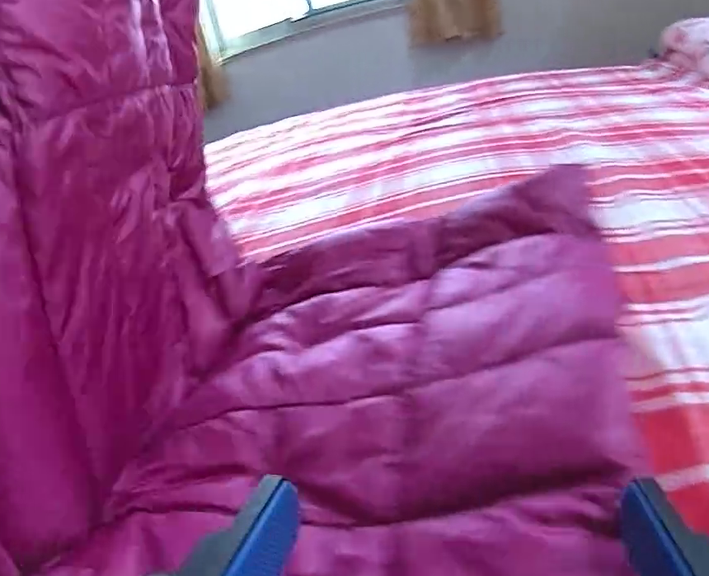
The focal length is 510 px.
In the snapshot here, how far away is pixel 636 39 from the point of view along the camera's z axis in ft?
5.52

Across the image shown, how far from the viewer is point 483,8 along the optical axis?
5.780ft

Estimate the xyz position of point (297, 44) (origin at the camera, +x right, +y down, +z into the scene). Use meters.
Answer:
(-0.294, -1.083, 2.082)

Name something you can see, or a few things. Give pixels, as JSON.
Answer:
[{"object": "jacket", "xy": [387, 382]}]

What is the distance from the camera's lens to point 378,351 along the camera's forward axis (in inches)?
8.39

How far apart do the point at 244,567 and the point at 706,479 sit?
150mm

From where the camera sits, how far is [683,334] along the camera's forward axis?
0.673 feet

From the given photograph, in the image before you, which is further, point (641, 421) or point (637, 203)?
point (637, 203)

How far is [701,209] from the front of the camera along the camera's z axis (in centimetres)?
31.9

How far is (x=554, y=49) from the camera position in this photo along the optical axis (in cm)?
181.3

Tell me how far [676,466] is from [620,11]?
7.048 feet

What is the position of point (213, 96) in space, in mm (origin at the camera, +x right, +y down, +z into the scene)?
(-707, -927, 2272)

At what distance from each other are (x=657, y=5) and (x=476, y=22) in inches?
30.16

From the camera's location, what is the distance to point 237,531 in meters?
0.09

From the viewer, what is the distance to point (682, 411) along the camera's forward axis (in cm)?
16.5

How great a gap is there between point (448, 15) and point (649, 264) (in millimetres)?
1862

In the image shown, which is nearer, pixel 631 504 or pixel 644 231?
pixel 631 504

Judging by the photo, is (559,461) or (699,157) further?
(699,157)
